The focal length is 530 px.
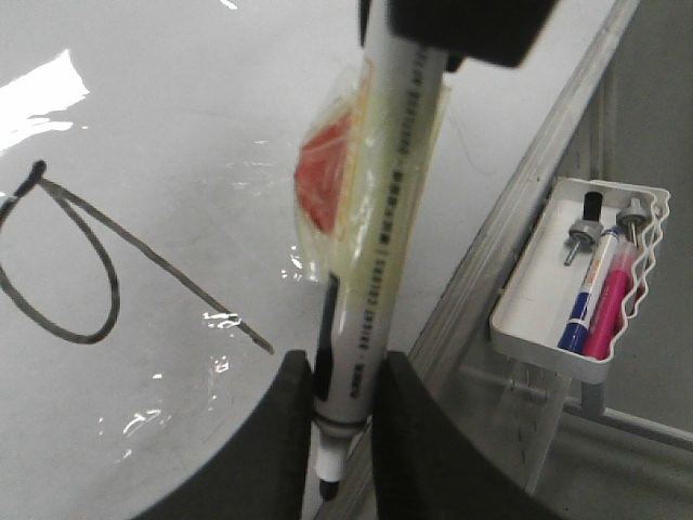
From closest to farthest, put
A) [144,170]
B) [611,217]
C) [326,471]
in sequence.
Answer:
1. [326,471]
2. [144,170]
3. [611,217]

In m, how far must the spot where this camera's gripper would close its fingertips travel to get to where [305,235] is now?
0.035

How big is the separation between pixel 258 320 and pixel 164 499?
134mm

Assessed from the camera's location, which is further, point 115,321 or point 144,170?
point 144,170

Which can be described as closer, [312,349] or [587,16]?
[312,349]

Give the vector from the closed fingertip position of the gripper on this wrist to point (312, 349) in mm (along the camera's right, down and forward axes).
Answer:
(-13, 9, 86)

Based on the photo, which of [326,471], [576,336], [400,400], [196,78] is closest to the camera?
[400,400]

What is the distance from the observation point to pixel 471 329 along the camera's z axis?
0.235 m

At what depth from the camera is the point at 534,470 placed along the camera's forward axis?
1.957 ft

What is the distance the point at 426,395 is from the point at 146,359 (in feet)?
0.375

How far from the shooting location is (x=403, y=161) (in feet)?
0.310

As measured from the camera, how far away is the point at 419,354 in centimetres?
22.1

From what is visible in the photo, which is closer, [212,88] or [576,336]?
[212,88]

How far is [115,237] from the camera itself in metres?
0.185

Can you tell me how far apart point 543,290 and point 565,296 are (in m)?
0.018

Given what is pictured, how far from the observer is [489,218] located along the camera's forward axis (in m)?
0.275

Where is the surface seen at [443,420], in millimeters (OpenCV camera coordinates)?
(15, 29, 86)

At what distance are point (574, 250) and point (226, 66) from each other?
1.167 ft

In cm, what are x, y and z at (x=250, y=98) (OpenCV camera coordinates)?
(-4.2, -6.1, 23.4)

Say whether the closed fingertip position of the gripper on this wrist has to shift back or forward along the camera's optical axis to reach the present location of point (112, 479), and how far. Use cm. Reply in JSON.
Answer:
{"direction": "forward", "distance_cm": 4.2}

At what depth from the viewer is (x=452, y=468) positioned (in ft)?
0.238

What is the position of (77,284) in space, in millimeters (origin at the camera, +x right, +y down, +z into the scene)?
(-87, 15, 174)

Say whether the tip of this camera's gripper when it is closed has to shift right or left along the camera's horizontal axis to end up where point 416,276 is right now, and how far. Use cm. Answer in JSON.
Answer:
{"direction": "right", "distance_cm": 3.1}

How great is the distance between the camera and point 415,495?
6.7cm

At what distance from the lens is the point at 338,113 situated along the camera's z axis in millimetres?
116

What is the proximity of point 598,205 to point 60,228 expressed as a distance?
1.486ft

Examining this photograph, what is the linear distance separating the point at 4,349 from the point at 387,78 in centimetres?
14.0
